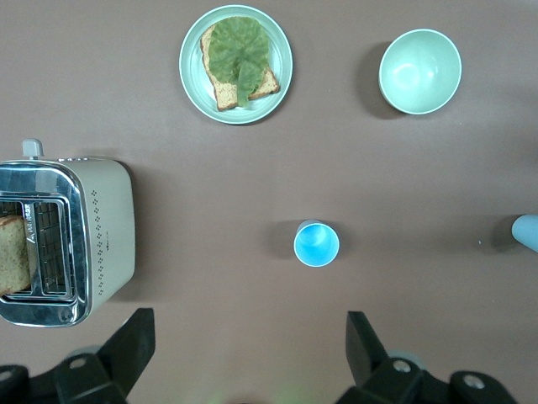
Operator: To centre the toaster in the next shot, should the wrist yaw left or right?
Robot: left
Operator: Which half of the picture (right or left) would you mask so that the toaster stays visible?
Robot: right
